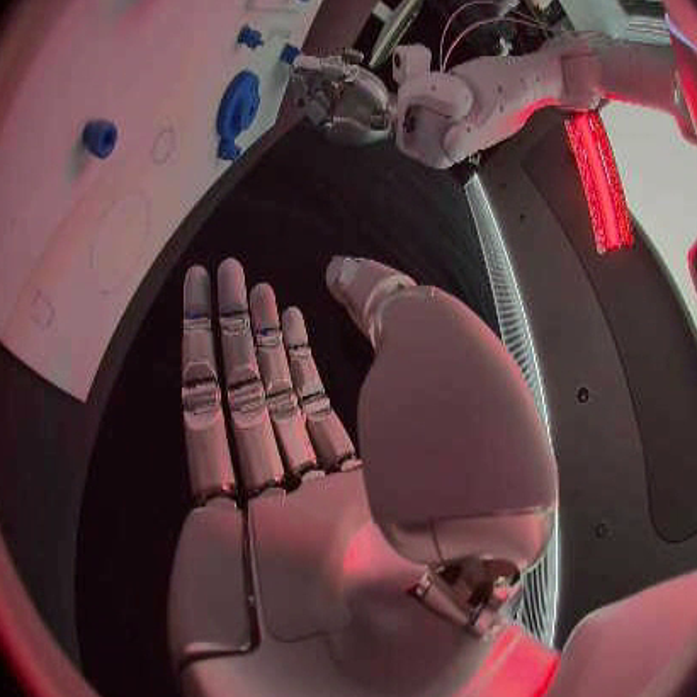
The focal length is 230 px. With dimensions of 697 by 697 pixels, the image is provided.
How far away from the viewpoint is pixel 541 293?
1515 mm

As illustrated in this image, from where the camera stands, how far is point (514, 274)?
1850mm

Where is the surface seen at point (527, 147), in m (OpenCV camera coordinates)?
(2.141, -1.949, 1.787)

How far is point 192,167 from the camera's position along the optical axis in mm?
158

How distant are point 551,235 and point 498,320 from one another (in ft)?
2.79

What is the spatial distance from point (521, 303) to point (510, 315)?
13.6cm

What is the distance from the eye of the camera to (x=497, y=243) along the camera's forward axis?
2144 mm

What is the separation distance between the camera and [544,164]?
5.083ft

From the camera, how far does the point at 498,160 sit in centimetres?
227.0

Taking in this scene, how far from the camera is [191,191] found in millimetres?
176

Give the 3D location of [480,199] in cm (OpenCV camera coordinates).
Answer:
(179.9, -164.2, 254.6)

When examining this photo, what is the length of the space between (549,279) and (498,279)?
0.62 meters

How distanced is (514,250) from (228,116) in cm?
260.1

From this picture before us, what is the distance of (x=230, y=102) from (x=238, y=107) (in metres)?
0.02

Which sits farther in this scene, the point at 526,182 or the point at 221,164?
the point at 526,182

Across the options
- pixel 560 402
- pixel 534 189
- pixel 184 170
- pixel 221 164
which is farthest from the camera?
pixel 534 189

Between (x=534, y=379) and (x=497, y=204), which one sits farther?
(x=497, y=204)

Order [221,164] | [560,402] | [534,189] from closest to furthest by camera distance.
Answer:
1. [221,164]
2. [560,402]
3. [534,189]

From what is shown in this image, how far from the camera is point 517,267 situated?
1.82 metres

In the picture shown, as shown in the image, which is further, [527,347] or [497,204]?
[497,204]

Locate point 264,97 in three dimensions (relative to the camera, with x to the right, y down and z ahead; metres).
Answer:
(-0.110, -0.247, 0.207)

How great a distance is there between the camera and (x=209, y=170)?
0.627ft

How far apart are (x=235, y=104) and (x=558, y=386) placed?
6.564 feet
